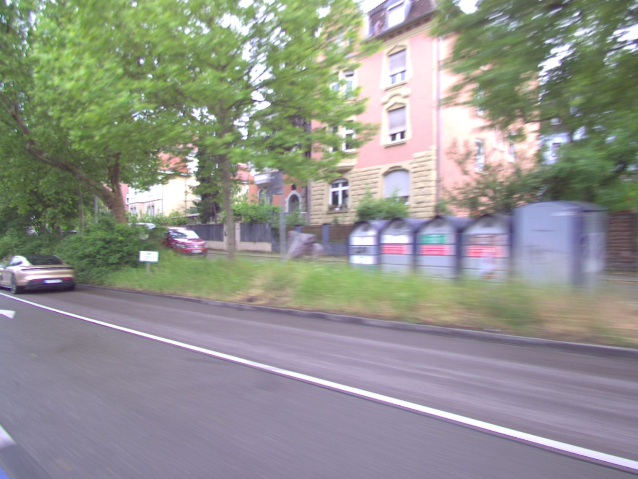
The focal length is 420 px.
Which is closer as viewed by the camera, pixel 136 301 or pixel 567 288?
pixel 567 288

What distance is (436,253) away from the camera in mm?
9258

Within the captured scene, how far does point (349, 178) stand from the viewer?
25892mm

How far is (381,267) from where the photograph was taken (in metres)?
10.1

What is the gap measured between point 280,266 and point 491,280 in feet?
18.0

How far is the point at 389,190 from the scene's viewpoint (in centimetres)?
2381

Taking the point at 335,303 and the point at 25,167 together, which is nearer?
the point at 335,303

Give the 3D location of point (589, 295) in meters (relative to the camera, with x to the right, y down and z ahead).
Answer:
(4.10, 0.82, 6.50)

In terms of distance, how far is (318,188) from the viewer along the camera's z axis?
27.8 meters

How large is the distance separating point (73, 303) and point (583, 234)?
1268 cm

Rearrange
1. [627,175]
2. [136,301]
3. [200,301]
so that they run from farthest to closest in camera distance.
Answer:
1. [627,175]
2. [136,301]
3. [200,301]

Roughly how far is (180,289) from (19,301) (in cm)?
495

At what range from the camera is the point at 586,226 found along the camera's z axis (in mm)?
7255

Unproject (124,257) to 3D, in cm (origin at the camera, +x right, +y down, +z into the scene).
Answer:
(-776, 70, 1652)

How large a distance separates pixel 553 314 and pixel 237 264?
881 cm

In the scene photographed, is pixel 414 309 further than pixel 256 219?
No

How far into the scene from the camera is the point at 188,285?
1275cm

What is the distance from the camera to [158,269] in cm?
1621

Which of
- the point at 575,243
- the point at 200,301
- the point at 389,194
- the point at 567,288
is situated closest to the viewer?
the point at 567,288

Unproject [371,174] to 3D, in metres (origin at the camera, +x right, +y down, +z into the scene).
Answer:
(3.05, -3.68, 24.55)

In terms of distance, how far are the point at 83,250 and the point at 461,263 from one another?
15962 mm

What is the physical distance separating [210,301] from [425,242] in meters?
5.65

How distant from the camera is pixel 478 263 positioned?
8.54 m
